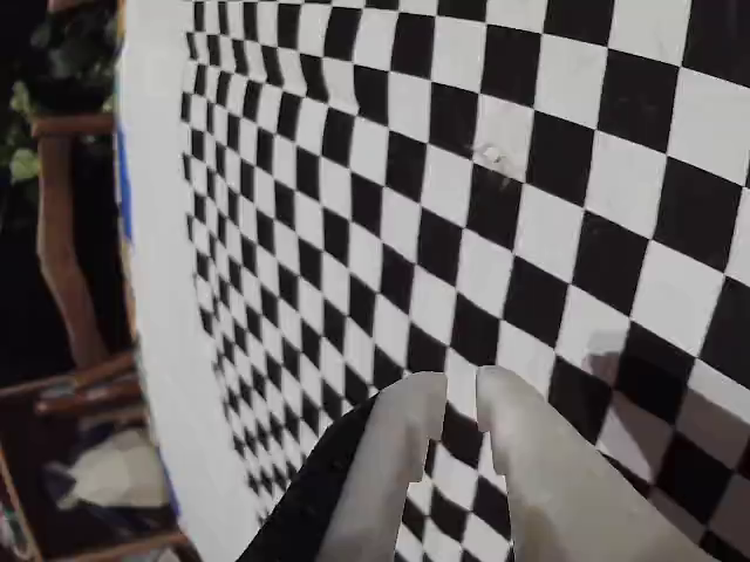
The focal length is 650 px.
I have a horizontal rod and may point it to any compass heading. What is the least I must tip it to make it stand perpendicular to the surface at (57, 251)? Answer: About 1 deg.
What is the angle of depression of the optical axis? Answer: About 32 deg.
